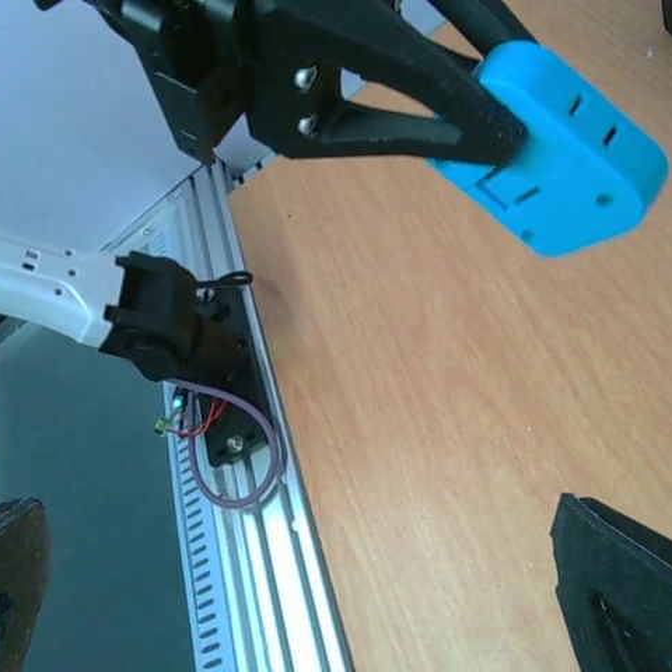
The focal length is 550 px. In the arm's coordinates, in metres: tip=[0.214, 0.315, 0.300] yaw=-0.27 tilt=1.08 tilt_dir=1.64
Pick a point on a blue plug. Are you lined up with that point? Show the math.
Blue plug: at (587, 175)
Where the gripper would land, going straight down: (581, 614)
Offset right in the image ≈ 0.062 m
Offset up in the image ≈ 0.096 m
Image right, in the arm's axes = (cos(yaw), sin(yaw)) = (cos(-0.27), sin(-0.27)) = (0.964, -0.267)
Image up, in the arm's axes = (-sin(yaw), cos(yaw)) = (0.267, 0.964)
Move = offset right × image right + offset up × image up = 0.062 × (0.964, -0.267) + 0.096 × (0.267, 0.964) = (0.085, 0.076) m
New position = tip + move = (0.214, 0.315) + (0.085, 0.076) = (0.299, 0.391) m
Length of the move = √(0.085² + 0.076²) = 0.114 m
Lined up (within 0.02 m)? 0.114 ≥ 0.02, so no
